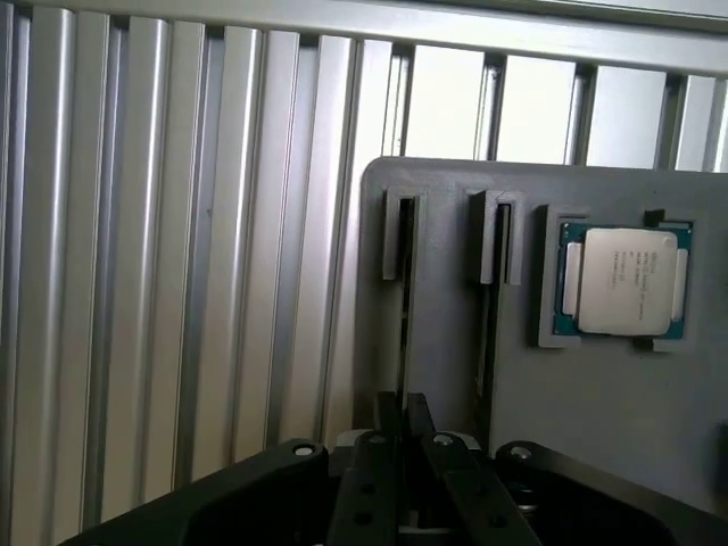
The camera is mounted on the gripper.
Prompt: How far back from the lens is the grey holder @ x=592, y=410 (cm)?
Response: 19.0 centimeters

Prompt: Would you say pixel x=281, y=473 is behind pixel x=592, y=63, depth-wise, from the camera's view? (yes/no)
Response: No

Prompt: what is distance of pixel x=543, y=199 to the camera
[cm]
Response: 18.4 centimeters

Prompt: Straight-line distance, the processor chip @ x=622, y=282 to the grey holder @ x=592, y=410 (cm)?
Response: 5.7 centimeters

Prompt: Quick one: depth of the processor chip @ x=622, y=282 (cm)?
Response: 17.3 centimeters

